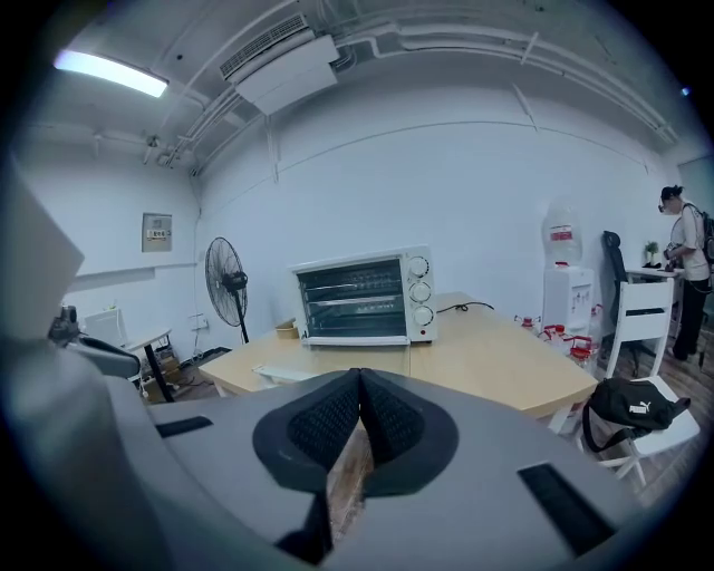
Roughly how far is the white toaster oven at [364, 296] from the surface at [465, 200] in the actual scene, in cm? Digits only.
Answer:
118.4
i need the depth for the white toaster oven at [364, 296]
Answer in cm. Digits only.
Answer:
48.7
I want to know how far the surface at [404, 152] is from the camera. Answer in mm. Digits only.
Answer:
1149
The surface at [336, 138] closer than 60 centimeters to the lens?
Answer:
No.
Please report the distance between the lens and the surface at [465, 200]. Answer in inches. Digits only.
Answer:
41.8
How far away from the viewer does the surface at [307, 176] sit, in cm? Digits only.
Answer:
142.0
